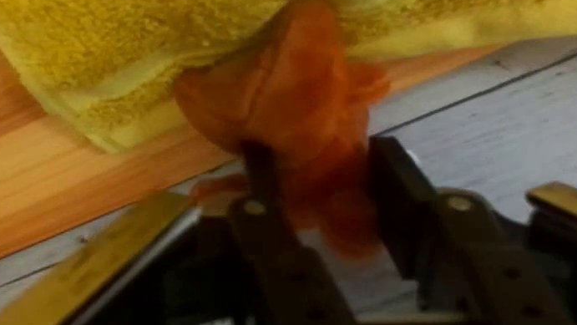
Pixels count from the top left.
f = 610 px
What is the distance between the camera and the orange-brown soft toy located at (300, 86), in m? 0.150
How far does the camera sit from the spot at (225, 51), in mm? 164
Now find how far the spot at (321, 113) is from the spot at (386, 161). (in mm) 19
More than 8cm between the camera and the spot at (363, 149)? yes
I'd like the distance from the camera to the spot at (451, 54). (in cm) 18.9
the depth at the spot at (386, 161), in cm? 15.0
